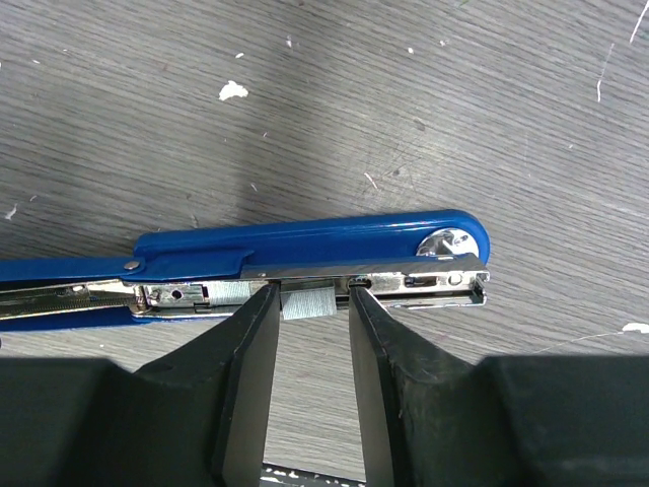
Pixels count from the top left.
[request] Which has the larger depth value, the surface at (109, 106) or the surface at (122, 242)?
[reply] the surface at (122, 242)
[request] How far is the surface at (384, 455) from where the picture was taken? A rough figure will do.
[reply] approximately 7 cm
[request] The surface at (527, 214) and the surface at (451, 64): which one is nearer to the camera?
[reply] the surface at (451, 64)
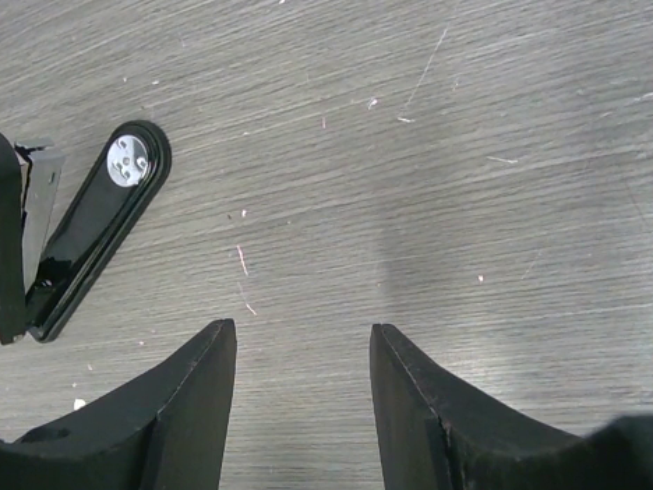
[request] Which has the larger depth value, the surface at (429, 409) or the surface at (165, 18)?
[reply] the surface at (165, 18)
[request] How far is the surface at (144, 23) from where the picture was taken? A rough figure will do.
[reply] approximately 31 cm
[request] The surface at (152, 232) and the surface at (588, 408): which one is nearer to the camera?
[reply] the surface at (588, 408)
